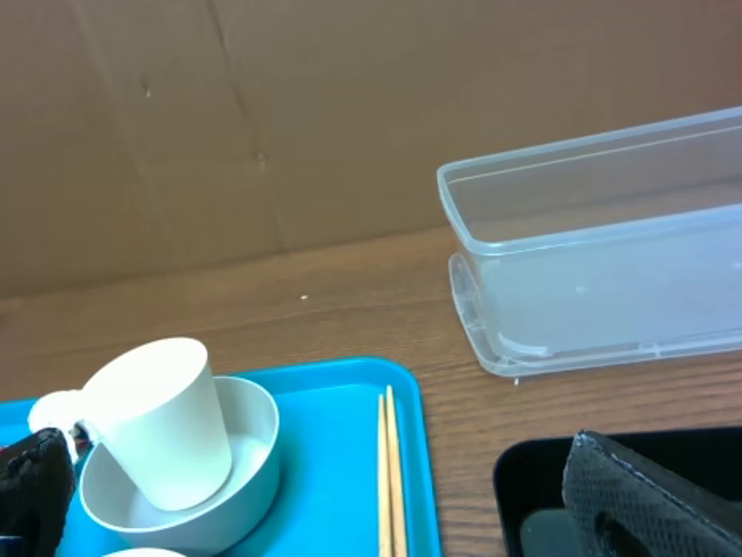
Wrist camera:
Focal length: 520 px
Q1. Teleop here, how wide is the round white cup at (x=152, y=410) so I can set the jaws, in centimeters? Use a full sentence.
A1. The estimated width of the round white cup at (x=152, y=410) is 6.7 cm.

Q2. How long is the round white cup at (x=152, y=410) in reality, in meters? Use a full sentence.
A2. The length of the round white cup at (x=152, y=410) is about 0.102 m.

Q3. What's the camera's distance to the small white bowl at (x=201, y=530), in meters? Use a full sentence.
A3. In camera coordinates, the small white bowl at (x=201, y=530) has a depth of 0.268 m.

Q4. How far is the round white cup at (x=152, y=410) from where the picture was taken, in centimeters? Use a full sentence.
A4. The z-distance from the camera to the round white cup at (x=152, y=410) is 27.2 cm.

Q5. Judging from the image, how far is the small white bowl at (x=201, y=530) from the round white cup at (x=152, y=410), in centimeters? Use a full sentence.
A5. A straight line from the small white bowl at (x=201, y=530) to the round white cup at (x=152, y=410) would be 6.7 cm long.

